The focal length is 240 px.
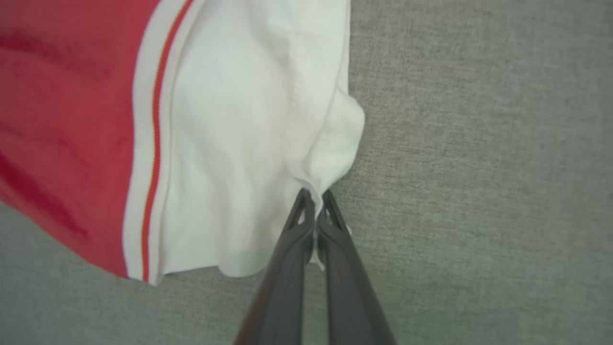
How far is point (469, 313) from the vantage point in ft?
0.327

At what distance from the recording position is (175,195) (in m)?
0.107

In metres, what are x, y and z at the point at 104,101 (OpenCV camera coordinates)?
(-0.096, -0.033, 0.110)

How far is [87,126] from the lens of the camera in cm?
11.1

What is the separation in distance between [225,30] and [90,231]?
0.384 ft

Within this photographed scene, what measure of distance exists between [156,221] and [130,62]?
7.3 centimetres

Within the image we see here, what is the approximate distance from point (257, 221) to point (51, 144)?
116 mm

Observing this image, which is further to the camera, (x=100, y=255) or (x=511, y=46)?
(x=100, y=255)

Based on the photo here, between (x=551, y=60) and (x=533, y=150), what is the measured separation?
39mm

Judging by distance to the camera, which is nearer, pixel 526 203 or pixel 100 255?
pixel 526 203

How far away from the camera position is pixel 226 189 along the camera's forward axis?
100 millimetres

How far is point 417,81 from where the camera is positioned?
9.7 centimetres

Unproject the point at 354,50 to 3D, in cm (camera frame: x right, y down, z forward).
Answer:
(2.1, -5.1, 9.9)

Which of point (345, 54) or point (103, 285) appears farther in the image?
point (103, 285)

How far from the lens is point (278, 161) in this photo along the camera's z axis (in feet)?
0.323

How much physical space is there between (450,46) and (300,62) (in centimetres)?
6.3

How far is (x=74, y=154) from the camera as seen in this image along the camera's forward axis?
11.4 cm

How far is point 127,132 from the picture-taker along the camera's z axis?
10.9 centimetres

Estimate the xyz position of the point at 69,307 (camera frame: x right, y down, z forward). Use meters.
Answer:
(-0.130, 0.075, 0.122)

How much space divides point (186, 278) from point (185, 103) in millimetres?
83

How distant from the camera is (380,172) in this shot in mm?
99
